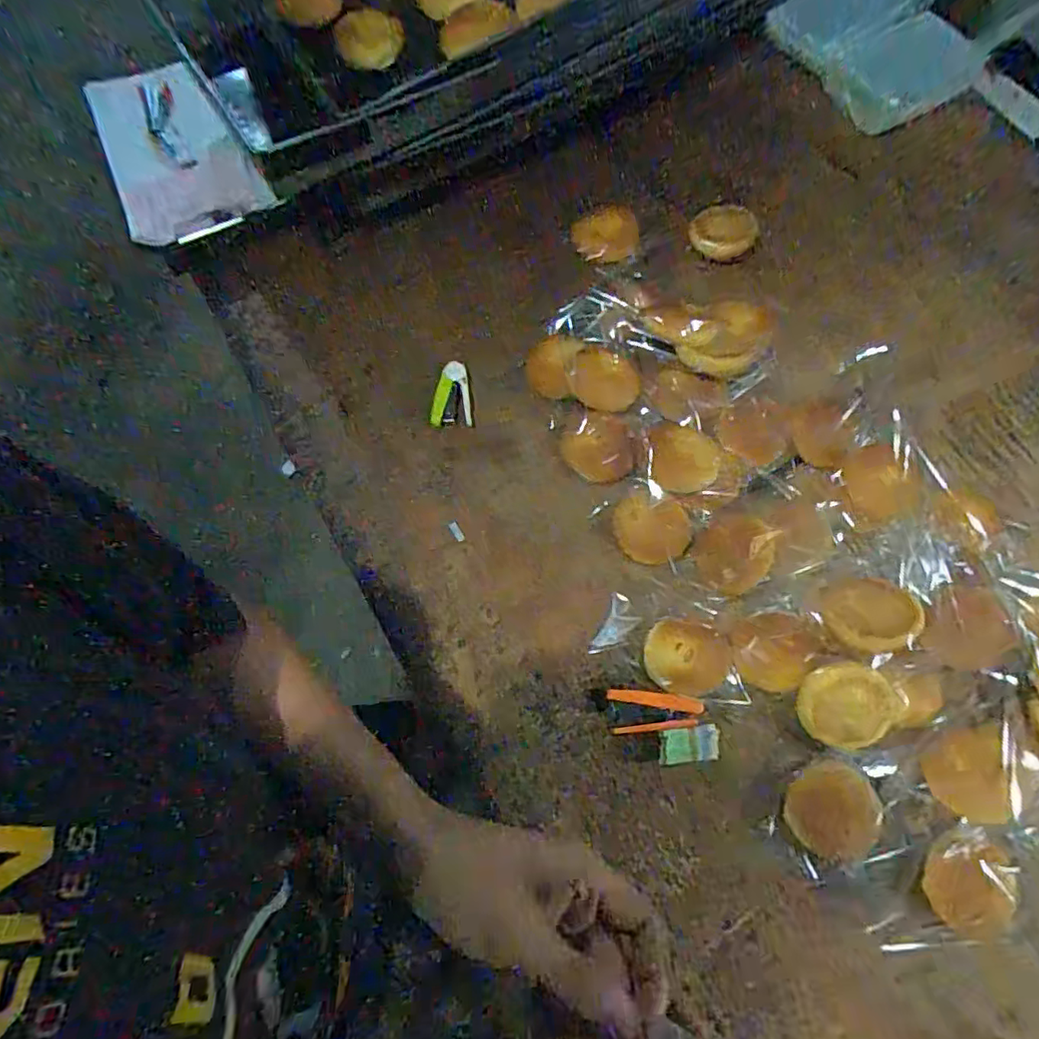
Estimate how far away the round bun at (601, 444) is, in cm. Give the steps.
Edge pixels: (558, 448), (634, 448)
Physical span ≈ 9.4 cm
Span in the image = 634 − 558 = 76 px
Focal length ≈ 610 px
Distance from the camera = focal length × physical span ÷ span in the image = 610 × 9.4 ÷ 76 = 75.4 cm
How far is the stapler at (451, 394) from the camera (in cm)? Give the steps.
Edge pixels: (450, 361), (453, 424)
Physical span ≈ 8.0 cm
Span in the image = √((453 − 450)² + (424 − 361)²) = 63 px
Distance from the camera = focal length × physical span ÷ span in the image = 610 × 8.0 ÷ 63 = 77.5 cm
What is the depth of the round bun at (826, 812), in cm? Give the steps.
Edge pixels: (832, 759), (832, 863)
Physical span ≈ 10.4 cm
Span in the image = 863 − 759 = 104 px
Distance from the camera = focal length × physical span ÷ span in the image = 610 × 10.4 ÷ 104 = 61.0 cm
